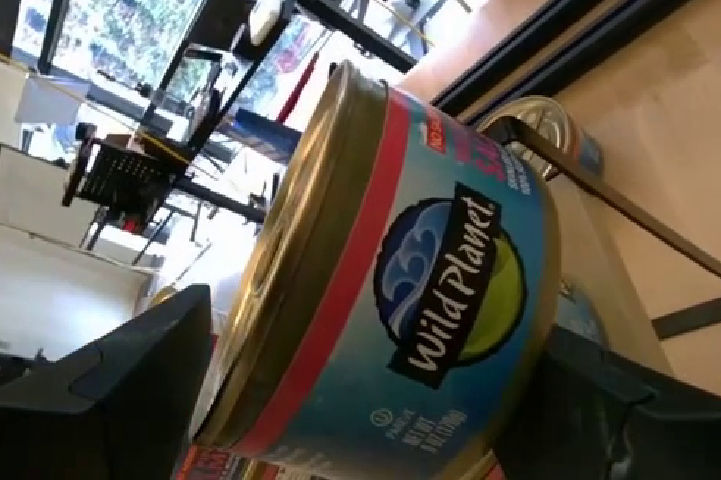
1. you're the gripper. is the can at column 406, row 297 less than 2.2 cm from your fingertips?
a. No
b. Yes
a.
